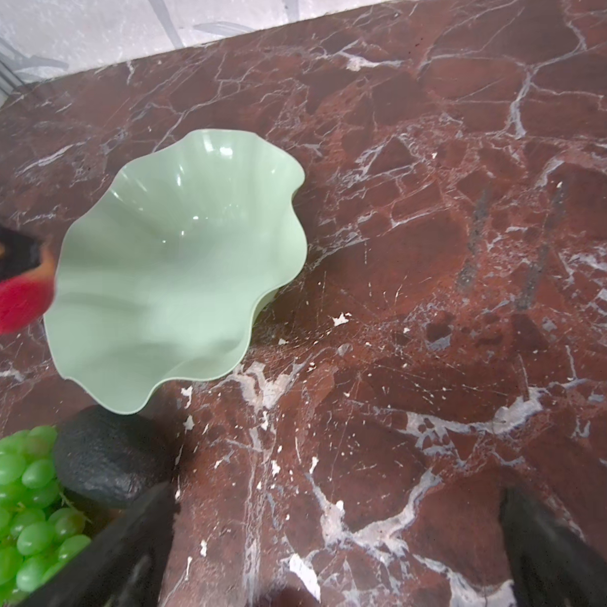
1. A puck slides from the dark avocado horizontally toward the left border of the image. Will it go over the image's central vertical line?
no
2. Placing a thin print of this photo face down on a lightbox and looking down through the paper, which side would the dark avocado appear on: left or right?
right
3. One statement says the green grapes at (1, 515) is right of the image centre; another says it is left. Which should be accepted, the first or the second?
the second
